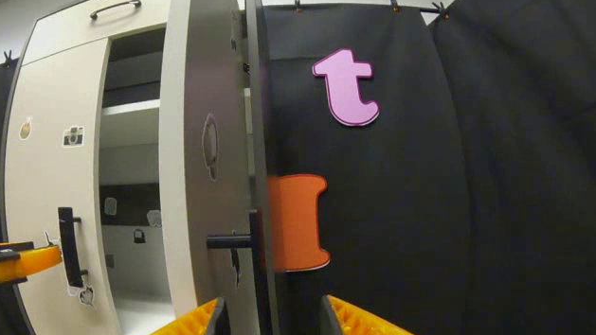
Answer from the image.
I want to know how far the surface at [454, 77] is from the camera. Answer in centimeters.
96.4cm.
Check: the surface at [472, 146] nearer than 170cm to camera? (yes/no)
Yes.
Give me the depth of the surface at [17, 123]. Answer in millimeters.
396mm.
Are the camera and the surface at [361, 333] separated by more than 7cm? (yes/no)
Yes.
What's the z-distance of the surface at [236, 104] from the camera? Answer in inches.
14.2in.
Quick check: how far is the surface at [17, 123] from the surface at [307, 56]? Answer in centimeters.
87.8cm.
